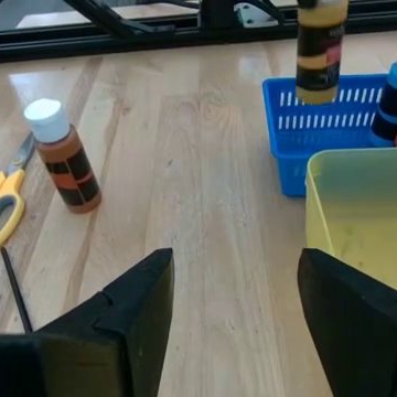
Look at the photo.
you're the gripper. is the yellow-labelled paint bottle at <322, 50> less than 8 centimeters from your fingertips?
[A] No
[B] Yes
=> A
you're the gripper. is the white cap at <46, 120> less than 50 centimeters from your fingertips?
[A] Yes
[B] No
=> A
